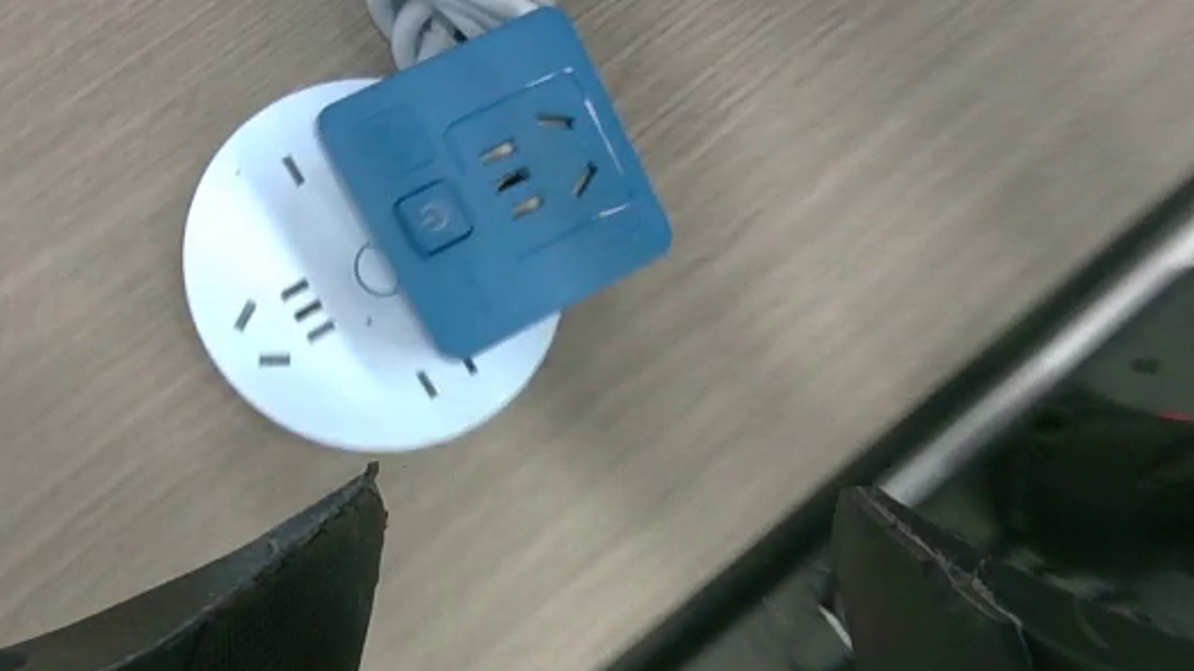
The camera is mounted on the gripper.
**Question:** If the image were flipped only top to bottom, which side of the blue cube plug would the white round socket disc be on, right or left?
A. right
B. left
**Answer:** B. left

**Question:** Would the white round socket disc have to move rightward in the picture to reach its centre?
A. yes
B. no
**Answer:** A. yes

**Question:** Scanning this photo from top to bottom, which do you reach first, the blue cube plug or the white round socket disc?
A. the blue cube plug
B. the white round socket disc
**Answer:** A. the blue cube plug

